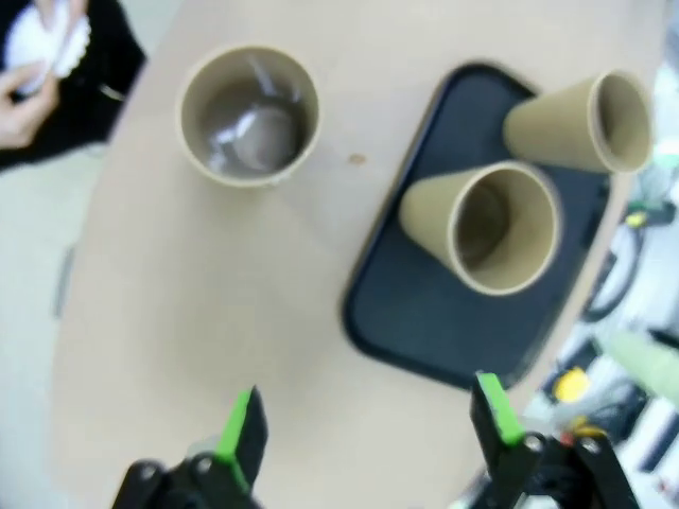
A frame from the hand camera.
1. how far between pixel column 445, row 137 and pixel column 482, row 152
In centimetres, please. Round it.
Approximately 4 centimetres
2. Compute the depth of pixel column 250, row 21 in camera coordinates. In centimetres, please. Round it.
Approximately 33 centimetres
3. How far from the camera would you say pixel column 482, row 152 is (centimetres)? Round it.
Approximately 38 centimetres
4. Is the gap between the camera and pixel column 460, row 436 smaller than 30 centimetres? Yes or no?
No
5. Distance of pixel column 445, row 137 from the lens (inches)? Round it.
Approximately 15 inches
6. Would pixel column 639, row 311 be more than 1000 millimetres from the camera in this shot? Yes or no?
No
